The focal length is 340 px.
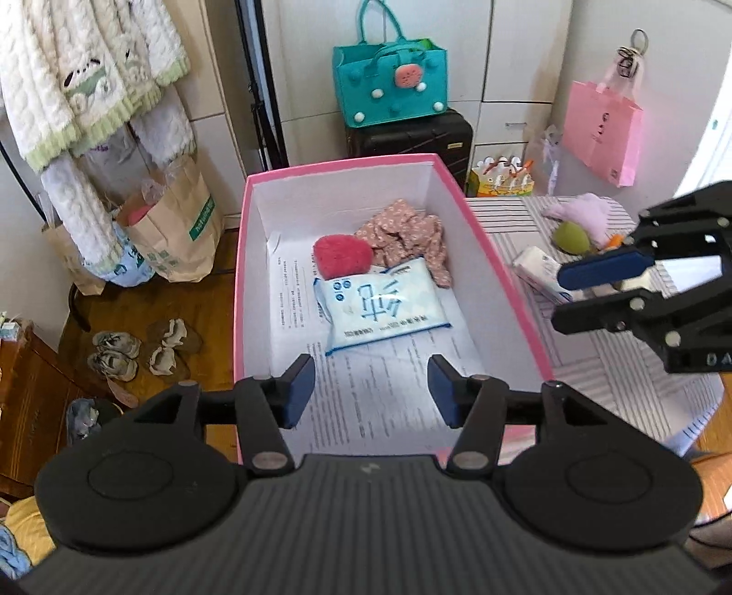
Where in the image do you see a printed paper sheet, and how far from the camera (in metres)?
(375, 393), 0.297 metres

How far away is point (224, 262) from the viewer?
1.267 metres

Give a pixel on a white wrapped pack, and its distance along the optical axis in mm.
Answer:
[537, 270], 362 mm

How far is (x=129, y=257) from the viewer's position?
92.8 centimetres

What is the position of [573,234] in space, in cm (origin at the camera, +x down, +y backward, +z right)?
(-6.2, -38.5, 26.6)

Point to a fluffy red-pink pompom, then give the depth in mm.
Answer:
(341, 256), 354 mm

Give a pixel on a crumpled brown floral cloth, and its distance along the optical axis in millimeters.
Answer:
[407,233], 361 millimeters

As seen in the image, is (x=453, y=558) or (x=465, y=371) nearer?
(x=453, y=558)

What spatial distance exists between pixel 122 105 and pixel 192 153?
0.474 metres

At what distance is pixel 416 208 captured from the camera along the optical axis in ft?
1.305

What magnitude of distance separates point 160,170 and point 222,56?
0.426 m

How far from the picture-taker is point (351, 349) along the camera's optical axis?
0.325 meters

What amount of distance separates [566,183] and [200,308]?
1449 mm

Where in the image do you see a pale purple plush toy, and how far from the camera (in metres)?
(585, 213), 0.409 metres

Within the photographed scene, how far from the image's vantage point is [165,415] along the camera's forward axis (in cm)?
8.0

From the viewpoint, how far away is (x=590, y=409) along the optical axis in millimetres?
74

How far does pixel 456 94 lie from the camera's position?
1001 mm

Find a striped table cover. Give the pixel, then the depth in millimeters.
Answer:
[590, 366], 306 millimeters

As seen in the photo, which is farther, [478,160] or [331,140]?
[478,160]

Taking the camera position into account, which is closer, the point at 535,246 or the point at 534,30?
the point at 535,246

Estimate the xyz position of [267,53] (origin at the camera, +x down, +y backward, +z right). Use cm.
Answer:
(-49.8, -59.9, -22.0)

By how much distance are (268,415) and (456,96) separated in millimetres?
1182

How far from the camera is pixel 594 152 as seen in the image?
0.860 metres
